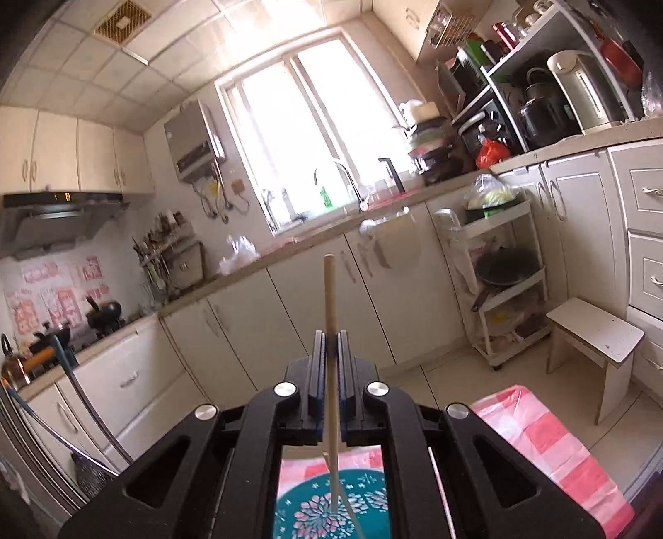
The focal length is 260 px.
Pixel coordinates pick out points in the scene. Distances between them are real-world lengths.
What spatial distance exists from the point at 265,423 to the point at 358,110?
6.134 ft

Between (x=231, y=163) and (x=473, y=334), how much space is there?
1.774 meters

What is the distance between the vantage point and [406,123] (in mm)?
1389

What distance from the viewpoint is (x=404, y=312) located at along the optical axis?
1094mm

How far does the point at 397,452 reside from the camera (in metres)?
0.052

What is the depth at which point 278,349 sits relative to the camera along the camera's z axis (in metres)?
1.186

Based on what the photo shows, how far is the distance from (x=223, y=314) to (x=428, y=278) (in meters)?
0.977

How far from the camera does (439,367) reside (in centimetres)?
108.3

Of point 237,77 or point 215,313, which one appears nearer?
point 215,313

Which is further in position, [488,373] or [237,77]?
[237,77]

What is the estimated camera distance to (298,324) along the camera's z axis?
114.9 cm

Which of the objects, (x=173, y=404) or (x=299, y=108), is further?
(x=299, y=108)

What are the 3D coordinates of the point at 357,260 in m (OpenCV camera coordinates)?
(0.109, -0.070, 1.063)

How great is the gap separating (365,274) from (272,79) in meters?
1.656

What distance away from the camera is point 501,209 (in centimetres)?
73.7

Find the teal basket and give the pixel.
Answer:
(332, 508)

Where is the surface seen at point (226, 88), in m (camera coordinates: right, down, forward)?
(-0.854, -1.520, 1.505)

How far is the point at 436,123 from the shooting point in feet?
3.817
